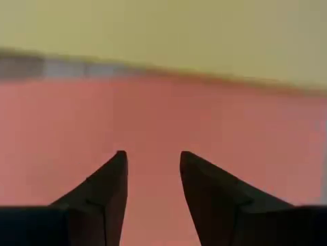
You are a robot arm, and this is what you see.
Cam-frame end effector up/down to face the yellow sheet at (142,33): Up.
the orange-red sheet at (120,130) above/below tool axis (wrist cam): Up: 0.4cm.
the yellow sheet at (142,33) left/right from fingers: Left: 0.7cm.
